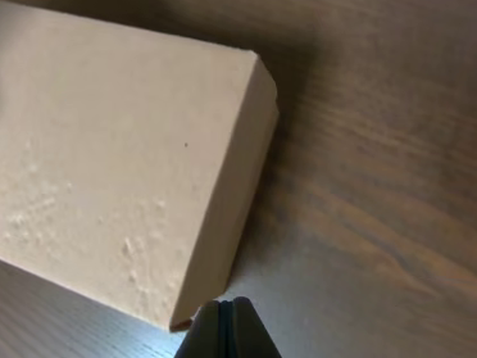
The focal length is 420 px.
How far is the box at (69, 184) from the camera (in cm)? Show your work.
True size ≈ 13.3 cm
Edges: (41, 276), (118, 26)
Size in pixels = √((118 - 41)² + (276 - 26)²) = 262 px
Depth = focal length × true size / size in pixels = 420 × 13.3 / 262 = 21.3 cm
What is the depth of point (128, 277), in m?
0.191
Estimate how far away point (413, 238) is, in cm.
26.4
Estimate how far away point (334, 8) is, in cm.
30.0
